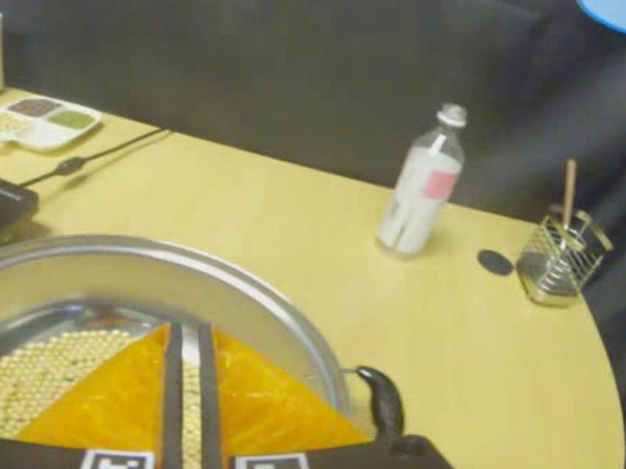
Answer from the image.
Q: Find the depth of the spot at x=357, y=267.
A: Approximately 0.510 metres
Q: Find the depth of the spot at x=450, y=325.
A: Approximately 0.461 metres
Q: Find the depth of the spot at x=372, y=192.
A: Approximately 0.666 metres
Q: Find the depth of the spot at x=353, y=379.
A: Approximately 0.364 metres
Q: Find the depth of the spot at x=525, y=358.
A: Approximately 0.435 metres
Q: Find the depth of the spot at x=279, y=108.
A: Approximately 0.630 metres
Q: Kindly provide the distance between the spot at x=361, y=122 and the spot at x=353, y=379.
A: Approximately 0.416 metres
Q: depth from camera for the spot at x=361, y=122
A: Approximately 0.627 metres
